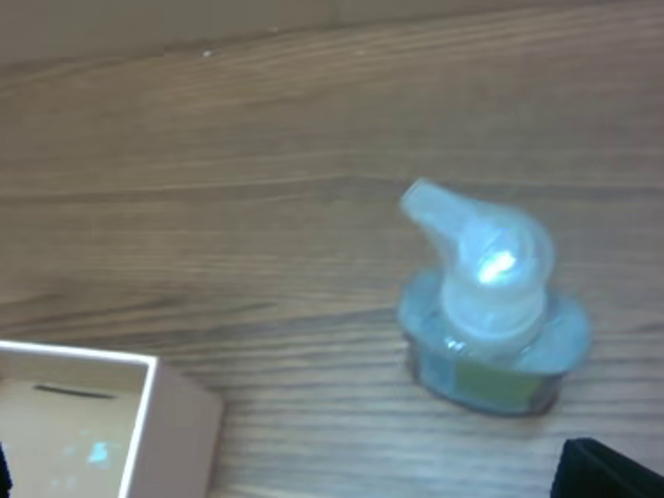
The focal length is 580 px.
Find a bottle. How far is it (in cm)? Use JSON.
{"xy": [497, 333], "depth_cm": 22.7}
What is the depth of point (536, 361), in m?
0.242
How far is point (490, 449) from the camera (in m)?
0.320
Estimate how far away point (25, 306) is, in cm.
45.5
